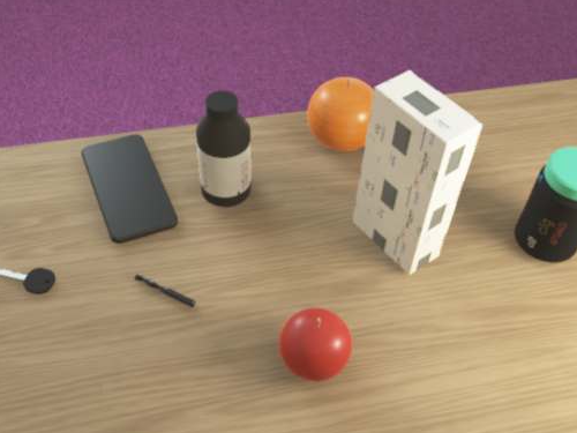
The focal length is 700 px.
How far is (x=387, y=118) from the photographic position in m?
0.590

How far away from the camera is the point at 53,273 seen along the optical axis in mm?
655

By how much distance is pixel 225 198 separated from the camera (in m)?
0.711

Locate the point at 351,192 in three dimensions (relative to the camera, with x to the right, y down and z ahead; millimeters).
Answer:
(67, -26, 742)

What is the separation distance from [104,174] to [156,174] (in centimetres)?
5.5

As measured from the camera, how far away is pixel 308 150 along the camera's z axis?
2.563ft

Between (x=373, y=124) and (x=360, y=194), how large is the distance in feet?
0.296

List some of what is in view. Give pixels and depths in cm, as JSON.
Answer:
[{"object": "box", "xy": [412, 169], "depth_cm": 59.3}, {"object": "bottle", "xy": [224, 151], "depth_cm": 66.3}, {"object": "key", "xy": [34, 280], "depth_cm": 64.9}]

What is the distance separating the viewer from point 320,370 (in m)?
0.560

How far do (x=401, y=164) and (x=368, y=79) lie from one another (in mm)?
1433

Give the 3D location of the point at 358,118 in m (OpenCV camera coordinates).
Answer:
(0.072, -0.102, 0.729)

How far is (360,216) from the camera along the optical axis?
0.697 metres

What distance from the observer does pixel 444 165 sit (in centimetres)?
56.5

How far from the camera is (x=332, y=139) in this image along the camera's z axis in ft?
2.436

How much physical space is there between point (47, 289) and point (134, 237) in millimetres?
96
